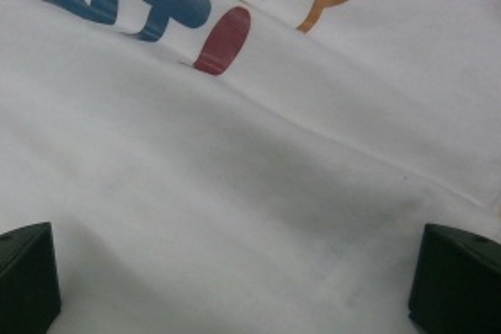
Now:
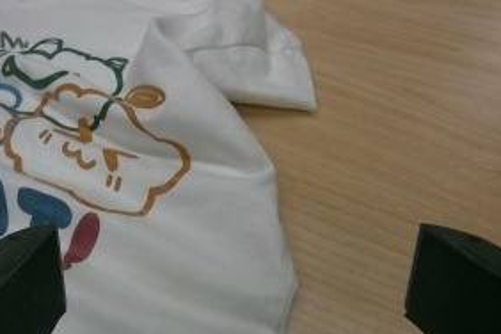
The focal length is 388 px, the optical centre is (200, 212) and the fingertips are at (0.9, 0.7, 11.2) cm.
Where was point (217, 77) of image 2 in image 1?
out of view
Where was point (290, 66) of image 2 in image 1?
out of view
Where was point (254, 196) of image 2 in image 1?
[479, 19]
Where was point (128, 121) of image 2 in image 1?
out of view
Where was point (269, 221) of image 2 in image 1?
[500, 55]
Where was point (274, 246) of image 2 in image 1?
out of view
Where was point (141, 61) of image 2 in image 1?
out of view
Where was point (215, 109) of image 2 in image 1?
out of view
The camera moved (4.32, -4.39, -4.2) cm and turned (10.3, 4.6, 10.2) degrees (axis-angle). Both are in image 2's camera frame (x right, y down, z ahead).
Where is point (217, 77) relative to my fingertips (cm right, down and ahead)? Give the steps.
Match in image 1: out of view, so can't triangulate
Depth by eye ≈ 20.8 cm
Right of the camera = (x − centre x) × depth ÷ focal length = (217 − 200) × 20.8 ÷ 388 = 0.9 cm
Down from the camera = (y − centre y) × depth ÷ focal length = (77 − 212) × 20.8 ÷ 388 = -7.2 cm
From the fingertips = (right, down, depth) − fingertips = (0.9, -7.2, 20.8) − (0.9, 0.7, 11.2) = (0.0, -7.9, 9.6) cm
If I closed now, would that point be between the fingertips? no
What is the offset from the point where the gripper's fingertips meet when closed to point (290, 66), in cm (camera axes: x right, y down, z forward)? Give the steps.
Match in image 1: out of view, so can't triangulate
Depth by eye ≈ 23.0 cm
Right of the camera = (x − centre x) × depth ÷ focal length = (290 − 200) × 23.0 ÷ 388 = 5.3 cm
Down from the camera = (y − centre y) × depth ÷ focal length = (66 − 212) × 23.0 ÷ 388 = -8.7 cm
From the fingertips = (right, down, depth) − fingertips = (5.3, -8.7, 23.0) − (0.9, 0.7, 11.2) = (4.4, -9.4, 11.8) cm
If I closed now, would that point be between the fingertips? no
